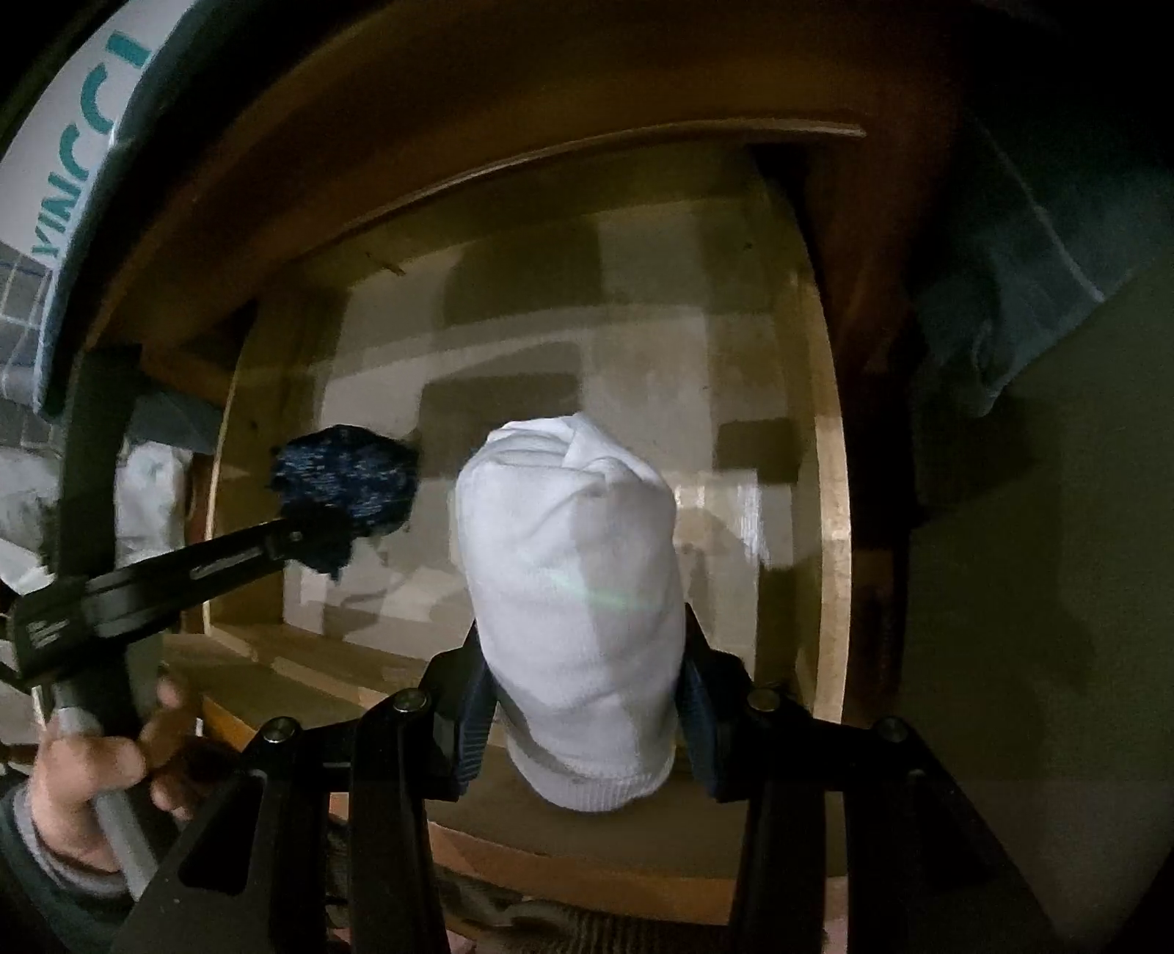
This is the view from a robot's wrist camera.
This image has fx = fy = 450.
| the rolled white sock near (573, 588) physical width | 1.8 inches |
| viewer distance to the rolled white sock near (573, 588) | 3.2 inches |
